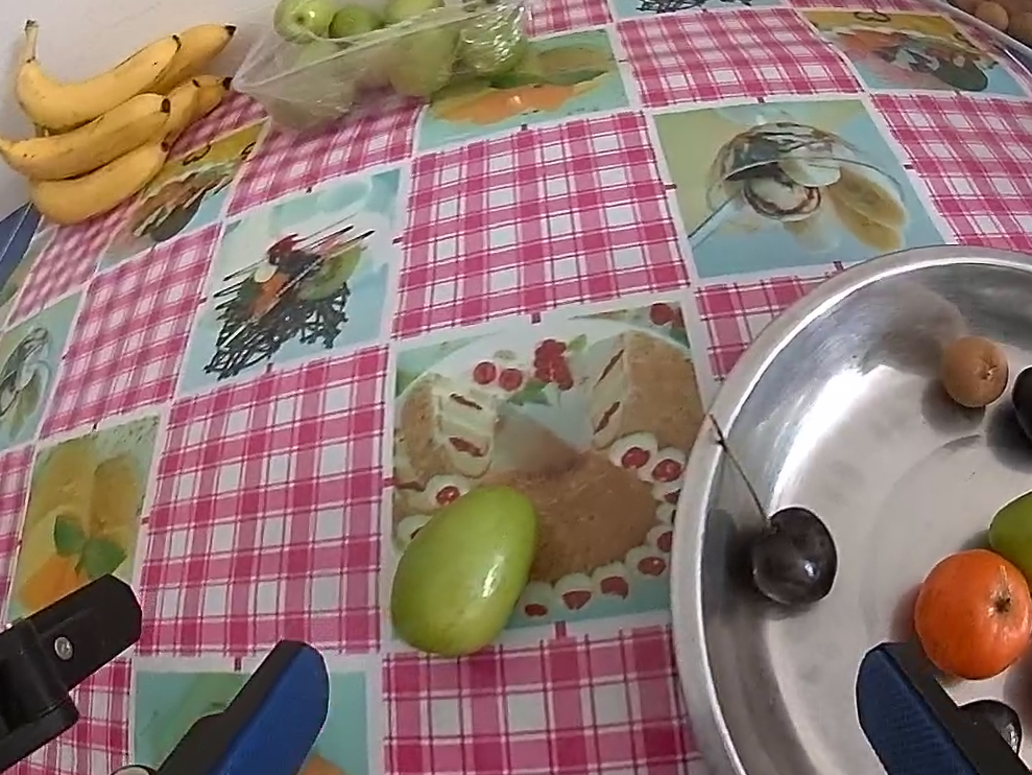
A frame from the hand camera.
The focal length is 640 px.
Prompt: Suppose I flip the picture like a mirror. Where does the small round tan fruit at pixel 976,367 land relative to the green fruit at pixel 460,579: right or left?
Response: left

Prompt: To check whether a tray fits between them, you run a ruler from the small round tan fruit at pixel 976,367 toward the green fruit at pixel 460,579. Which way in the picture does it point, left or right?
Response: left

